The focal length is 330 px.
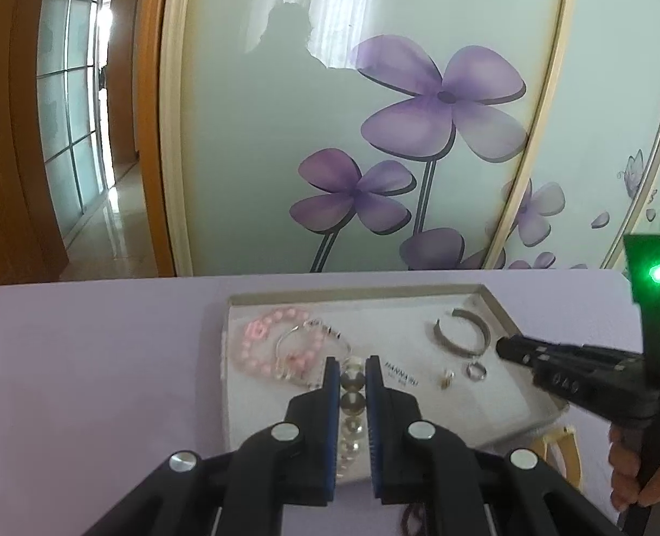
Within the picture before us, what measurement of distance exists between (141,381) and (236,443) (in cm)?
10.9

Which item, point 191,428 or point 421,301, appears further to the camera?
point 421,301

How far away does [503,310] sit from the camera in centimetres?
34.3

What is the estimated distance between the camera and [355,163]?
67.4 cm

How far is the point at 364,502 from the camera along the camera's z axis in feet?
0.63

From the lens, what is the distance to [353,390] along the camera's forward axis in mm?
120

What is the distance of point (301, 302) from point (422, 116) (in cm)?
51.0

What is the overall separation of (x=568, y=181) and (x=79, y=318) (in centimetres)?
120.8

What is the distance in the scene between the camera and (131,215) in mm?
2052

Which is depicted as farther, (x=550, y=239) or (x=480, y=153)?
(x=550, y=239)

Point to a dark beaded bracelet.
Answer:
(411, 529)

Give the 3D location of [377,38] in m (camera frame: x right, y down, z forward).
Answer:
(0.081, -0.439, 0.518)

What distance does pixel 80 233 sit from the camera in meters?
1.81

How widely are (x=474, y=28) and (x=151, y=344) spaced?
0.78 m

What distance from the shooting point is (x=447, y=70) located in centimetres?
57.1

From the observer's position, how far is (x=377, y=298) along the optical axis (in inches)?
14.13

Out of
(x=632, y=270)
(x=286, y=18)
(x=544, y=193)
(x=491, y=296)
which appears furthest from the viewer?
(x=544, y=193)

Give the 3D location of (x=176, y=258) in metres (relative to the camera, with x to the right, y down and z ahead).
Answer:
(-0.349, -0.024, 0.702)
